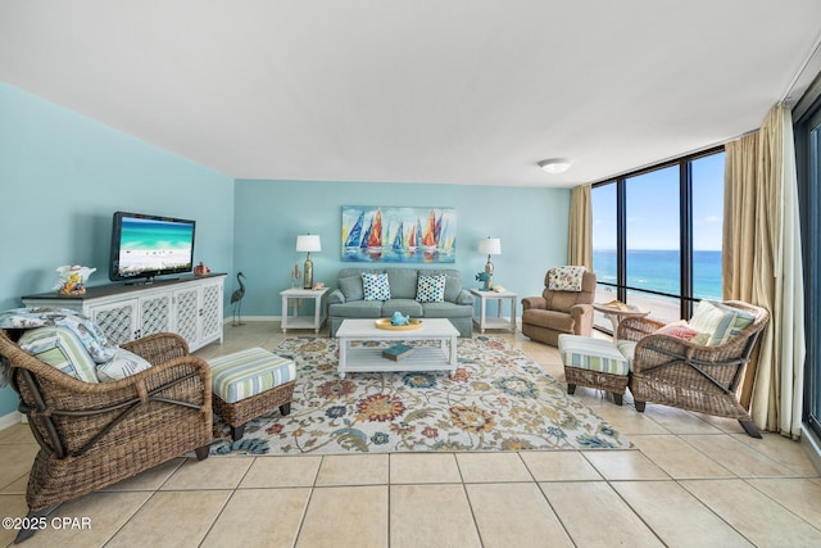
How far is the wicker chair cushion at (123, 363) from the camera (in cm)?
162.3
